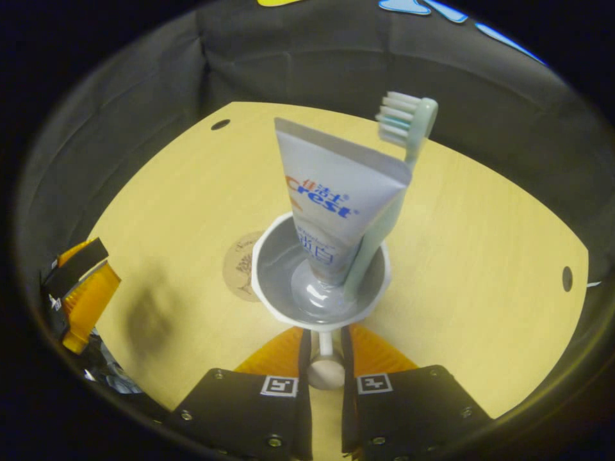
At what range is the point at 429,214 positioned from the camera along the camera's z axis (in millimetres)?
230

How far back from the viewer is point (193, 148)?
1.269ft

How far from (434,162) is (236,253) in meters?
0.333

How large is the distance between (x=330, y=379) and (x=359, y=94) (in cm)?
54.8

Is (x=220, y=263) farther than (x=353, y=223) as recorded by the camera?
Yes

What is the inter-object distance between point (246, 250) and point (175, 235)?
13.8 cm

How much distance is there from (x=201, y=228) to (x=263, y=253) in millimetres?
197

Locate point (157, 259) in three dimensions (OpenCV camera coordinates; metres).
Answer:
(-0.239, 0.049, 0.259)

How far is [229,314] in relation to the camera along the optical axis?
208 mm

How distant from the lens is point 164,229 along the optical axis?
28.4cm

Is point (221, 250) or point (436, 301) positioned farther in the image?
point (221, 250)

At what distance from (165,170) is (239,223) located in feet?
0.962

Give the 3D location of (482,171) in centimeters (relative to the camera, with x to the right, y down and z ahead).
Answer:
(30.5, -12.3, 25.2)

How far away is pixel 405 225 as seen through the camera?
0.228 m

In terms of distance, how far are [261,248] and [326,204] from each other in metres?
0.069

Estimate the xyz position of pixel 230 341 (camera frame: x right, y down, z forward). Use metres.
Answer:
(-0.091, 0.142, 0.192)

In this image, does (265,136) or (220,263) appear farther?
(265,136)

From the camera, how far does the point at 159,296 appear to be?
0.229 metres

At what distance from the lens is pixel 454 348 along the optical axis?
0.144 meters

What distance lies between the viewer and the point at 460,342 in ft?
0.476

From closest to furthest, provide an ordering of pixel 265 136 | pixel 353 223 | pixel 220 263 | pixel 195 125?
pixel 353 223
pixel 220 263
pixel 265 136
pixel 195 125

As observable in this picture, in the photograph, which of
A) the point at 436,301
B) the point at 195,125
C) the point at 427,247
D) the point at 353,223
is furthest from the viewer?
the point at 195,125

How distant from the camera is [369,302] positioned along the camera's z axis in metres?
0.097
